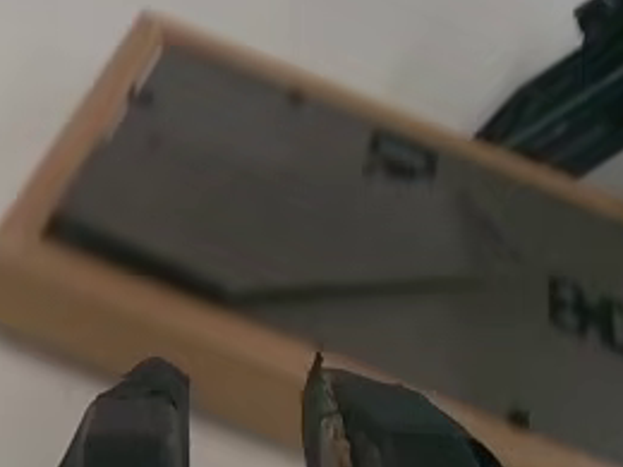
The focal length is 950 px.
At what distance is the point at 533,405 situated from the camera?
218mm

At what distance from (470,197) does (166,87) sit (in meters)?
0.09

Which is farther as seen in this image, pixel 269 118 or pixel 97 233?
pixel 269 118

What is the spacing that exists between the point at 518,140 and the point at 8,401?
18.9 centimetres

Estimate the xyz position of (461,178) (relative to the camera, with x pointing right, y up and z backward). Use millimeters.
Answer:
(40, 15, -277)

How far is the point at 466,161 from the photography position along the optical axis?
28.4 centimetres

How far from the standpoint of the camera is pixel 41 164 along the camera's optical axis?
21.8 centimetres

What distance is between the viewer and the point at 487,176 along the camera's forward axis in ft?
0.93

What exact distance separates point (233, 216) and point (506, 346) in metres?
0.07

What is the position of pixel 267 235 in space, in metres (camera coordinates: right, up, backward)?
(-0.011, -0.001, -0.228)

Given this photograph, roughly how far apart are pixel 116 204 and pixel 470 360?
8.8 cm

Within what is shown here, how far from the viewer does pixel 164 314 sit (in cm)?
19.6

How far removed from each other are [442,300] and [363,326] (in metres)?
0.03

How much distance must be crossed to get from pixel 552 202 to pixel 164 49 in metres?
0.12

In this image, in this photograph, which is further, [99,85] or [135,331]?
[99,85]

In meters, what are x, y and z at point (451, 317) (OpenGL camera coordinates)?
(0.032, -0.020, -0.231)

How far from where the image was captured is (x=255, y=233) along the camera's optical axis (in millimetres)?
227

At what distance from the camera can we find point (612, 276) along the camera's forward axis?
0.880 feet

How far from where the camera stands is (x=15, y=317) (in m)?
0.20

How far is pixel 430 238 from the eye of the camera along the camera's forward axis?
0.825 ft
